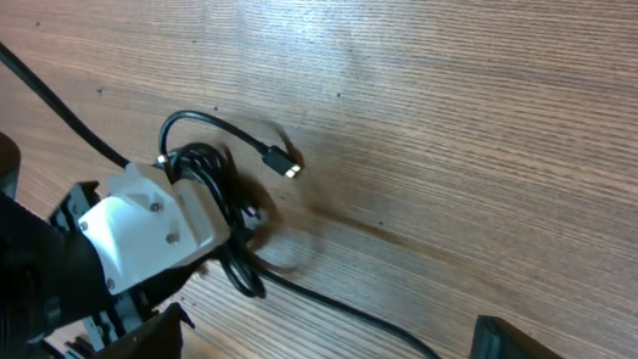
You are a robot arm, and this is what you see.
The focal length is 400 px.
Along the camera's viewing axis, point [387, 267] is 10.8 in out.
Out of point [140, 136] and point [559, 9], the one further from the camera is point [140, 136].
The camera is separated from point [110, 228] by 8.5 in.
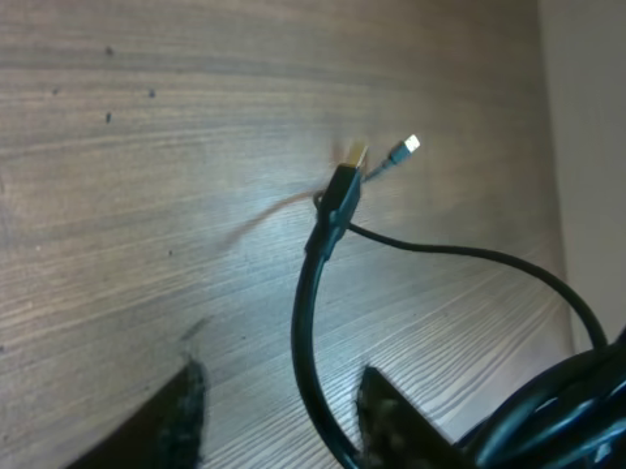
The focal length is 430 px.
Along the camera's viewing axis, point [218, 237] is 12.6 in out.
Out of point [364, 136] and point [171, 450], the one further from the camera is point [364, 136].
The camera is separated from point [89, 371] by 9.9 in.
